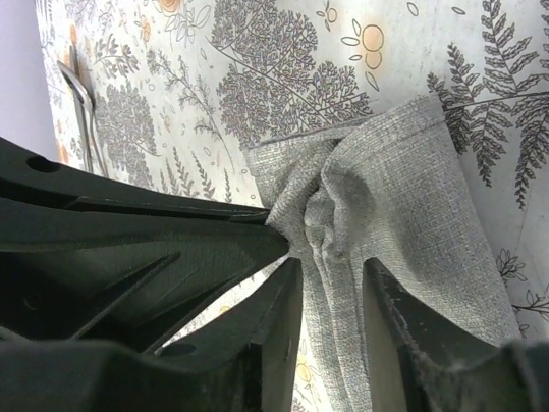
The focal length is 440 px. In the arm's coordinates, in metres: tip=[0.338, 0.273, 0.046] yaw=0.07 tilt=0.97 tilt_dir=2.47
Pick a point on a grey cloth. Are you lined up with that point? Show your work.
Grey cloth: pixel (364, 187)
Where the gripper would land if lowered vertically: (333, 265)
Offset right in the picture ~ 0.007 m
Offset up in the picture ~ 0.028 m
Picture right, in the arm's axes = (cos(yaw), sin(yaw)) = (cos(0.07), sin(0.07)) = (0.998, 0.070)
Picture up, in the arm's axes = (-sin(yaw), cos(yaw)) = (-0.070, 0.998)
Move = offset right * picture right + offset up * picture up = 0.007 * (0.998, 0.070) + 0.028 * (-0.070, 0.998) = (0.005, 0.028) m
New position = tip + move = (0.338, 0.273) + (0.005, 0.028) = (0.343, 0.301) m
Distance to move = sqrt(0.005**2 + 0.028**2) = 0.028 m
Lined up (within 0.02 m)? 0.028 >= 0.02, so no
